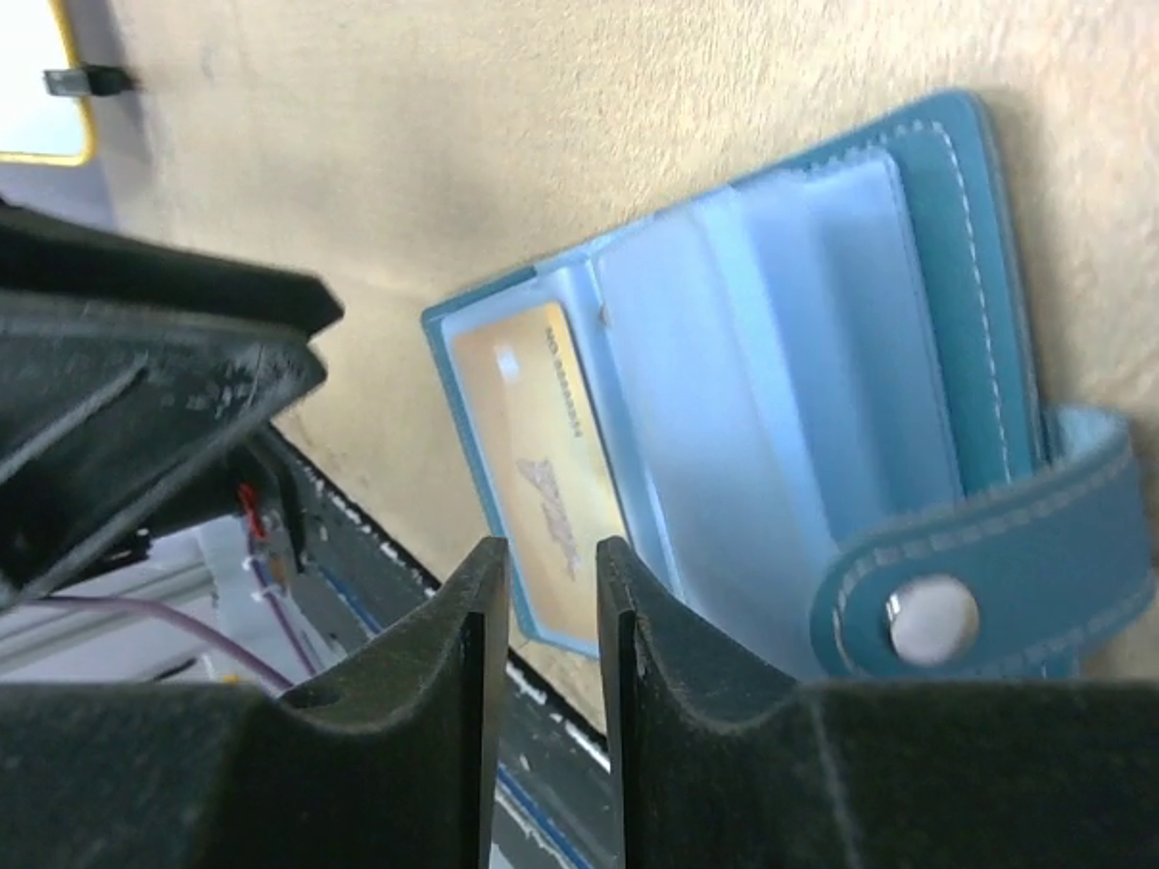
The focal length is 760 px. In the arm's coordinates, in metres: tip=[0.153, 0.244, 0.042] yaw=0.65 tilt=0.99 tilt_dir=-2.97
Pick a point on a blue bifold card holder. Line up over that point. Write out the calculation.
Blue bifold card holder: pixel (768, 382)
Going straight down, the gripper lands at: (632, 516)
Gap right in the image ≈ 0.042 m
Gap up in the image ≈ 0.049 m
Image right, in the arm's axes = (cos(yaw), sin(yaw)) = (cos(0.65), sin(0.65)) = (0.796, 0.605)
Image up, in the arm's axes = (-sin(yaw), cos(yaw)) = (-0.605, 0.796)
Move = gap right × image right + gap up × image up = 0.042 × (0.796, 0.605) + 0.049 × (-0.605, 0.796) = (0.004, 0.064) m
Goal = tip + move = (0.153, 0.244) + (0.004, 0.064) = (0.157, 0.308) m
Length of the move = √(0.004² + 0.064²) = 0.064 m
Lined up to begin with (within 0.02 m)? 0.064 ≥ 0.02, so no
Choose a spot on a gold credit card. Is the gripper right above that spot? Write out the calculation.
Gold credit card: pixel (517, 365)
Going straight down, the gripper lands at: (632, 516)
Gap right in the image ≈ -0.042 m
Gap up in the image ≈ 0.022 m
Image right, in the arm's axes = (cos(yaw), sin(yaw)) = (cos(0.65), sin(0.65)) = (0.796, 0.605)
Image up, in the arm's axes = (-sin(yaw), cos(yaw)) = (-0.605, 0.796)
Move = gap right × image right + gap up × image up = -0.042 × (0.796, 0.605) + 0.022 × (-0.605, 0.796) = (-0.047, -0.008) m
Goal = tip + move = (0.153, 0.244) + (-0.047, -0.008) = (0.106, 0.236) m
Length of the move = √((-0.047)² + (-0.008)²) = 0.048 m
Lined up (within 0.02 m)? 0.048 ≥ 0.02, so no
